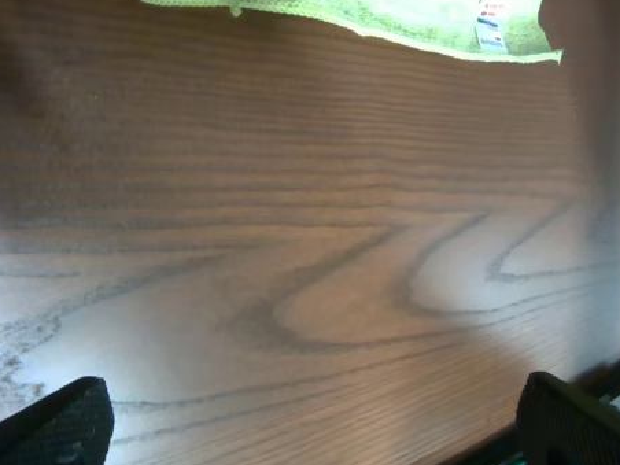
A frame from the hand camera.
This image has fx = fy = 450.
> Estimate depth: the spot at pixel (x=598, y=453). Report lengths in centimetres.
6 cm.
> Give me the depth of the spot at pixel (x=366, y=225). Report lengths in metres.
0.25 m.
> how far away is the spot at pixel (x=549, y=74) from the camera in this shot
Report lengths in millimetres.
315 mm.
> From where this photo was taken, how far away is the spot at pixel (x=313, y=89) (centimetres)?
21 cm.
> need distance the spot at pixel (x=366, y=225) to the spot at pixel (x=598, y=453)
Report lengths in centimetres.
19 cm.
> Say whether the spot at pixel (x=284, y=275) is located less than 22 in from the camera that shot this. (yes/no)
Yes.
